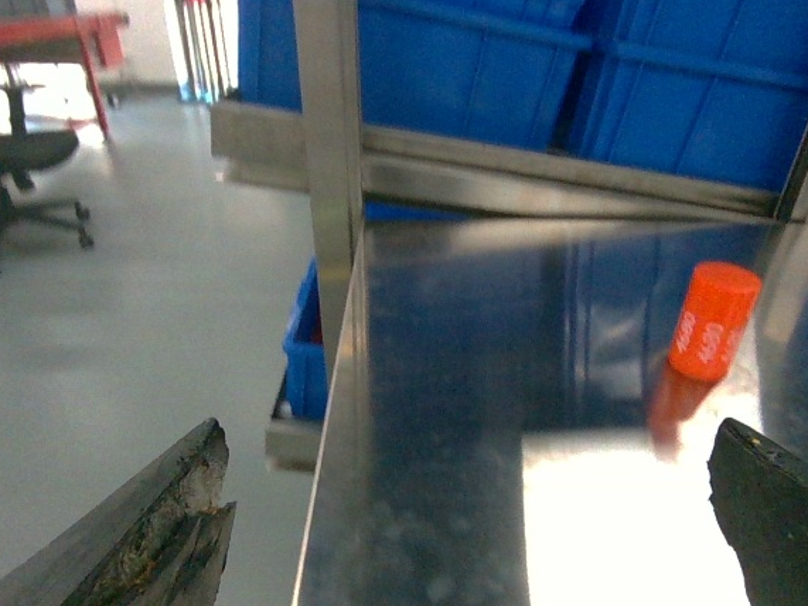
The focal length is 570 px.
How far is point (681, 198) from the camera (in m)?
0.777
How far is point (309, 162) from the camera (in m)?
0.686
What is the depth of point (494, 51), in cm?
76.3
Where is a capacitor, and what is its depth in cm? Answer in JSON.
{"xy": [715, 320], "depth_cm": 42.5}
